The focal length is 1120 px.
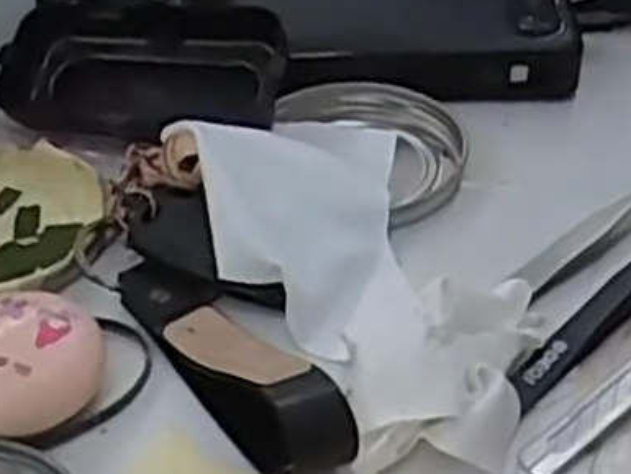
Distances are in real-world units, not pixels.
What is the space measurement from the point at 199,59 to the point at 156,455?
0.577 ft

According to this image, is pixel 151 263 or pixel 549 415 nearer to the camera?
pixel 549 415

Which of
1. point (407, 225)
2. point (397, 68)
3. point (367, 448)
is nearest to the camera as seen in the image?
point (367, 448)

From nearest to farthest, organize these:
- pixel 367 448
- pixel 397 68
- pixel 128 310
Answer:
pixel 367 448 < pixel 128 310 < pixel 397 68

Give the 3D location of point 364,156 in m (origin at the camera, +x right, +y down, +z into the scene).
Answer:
(0.017, -0.028, 0.396)

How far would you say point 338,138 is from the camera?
1.341ft

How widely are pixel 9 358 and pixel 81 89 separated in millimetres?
160

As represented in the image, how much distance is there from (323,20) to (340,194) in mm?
97

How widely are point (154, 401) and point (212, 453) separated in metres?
0.027

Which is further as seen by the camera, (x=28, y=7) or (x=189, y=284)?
(x=28, y=7)

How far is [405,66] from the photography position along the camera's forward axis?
426 mm

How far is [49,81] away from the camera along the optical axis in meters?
0.435

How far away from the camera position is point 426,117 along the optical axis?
428 millimetres

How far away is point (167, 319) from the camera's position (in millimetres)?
345

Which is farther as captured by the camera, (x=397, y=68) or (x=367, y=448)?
(x=397, y=68)

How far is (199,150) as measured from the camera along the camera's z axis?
1.202ft

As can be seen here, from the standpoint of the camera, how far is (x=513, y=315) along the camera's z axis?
1.081 feet

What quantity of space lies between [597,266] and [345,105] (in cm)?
11.9

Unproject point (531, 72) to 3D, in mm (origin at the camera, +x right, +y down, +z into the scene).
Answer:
(84, -63, 433)

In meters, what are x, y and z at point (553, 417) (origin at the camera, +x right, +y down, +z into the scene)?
(0.066, 0.050, 0.314)

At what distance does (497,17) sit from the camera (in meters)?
0.442

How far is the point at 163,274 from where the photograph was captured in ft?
1.152

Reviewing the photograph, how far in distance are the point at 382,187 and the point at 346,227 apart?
0.025 m
